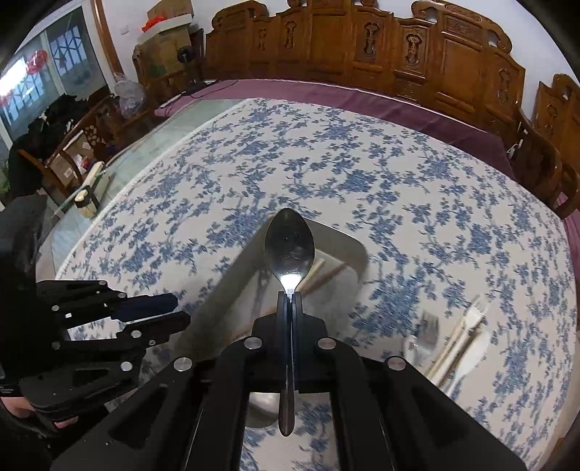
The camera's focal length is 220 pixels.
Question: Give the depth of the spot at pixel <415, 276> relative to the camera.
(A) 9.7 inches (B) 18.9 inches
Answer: A

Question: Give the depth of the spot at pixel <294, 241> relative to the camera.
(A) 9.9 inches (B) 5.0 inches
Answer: B

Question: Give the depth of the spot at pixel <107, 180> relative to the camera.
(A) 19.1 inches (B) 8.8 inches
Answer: A

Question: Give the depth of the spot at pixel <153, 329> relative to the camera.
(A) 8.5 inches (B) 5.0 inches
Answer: B

